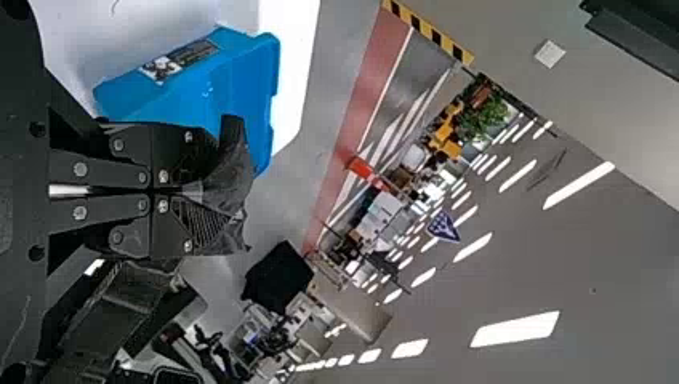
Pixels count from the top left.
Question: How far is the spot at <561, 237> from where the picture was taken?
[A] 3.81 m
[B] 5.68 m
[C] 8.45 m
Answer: A

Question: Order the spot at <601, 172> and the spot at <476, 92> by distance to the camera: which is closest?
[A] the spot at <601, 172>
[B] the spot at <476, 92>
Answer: A

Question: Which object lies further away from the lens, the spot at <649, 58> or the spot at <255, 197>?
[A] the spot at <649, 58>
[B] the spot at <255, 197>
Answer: B

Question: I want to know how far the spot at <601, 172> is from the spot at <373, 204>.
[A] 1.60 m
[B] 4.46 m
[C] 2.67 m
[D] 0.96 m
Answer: B

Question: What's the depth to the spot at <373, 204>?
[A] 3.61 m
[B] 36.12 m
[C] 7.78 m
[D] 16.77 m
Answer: C

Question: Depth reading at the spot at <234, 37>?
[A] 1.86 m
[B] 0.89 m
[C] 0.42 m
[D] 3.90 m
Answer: C

